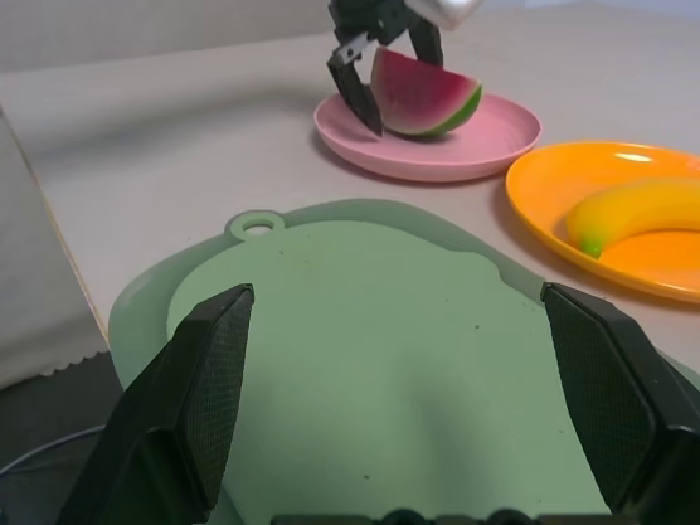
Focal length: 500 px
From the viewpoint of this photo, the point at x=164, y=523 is 8.2 cm away.
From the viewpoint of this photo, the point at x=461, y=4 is 31.6 cm away.
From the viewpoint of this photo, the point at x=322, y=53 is 66.7 cm away.
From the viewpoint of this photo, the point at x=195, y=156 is 40.5 cm away.
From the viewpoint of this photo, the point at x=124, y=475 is 7.1 cm away.
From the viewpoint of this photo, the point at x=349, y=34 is 38.7 cm away.
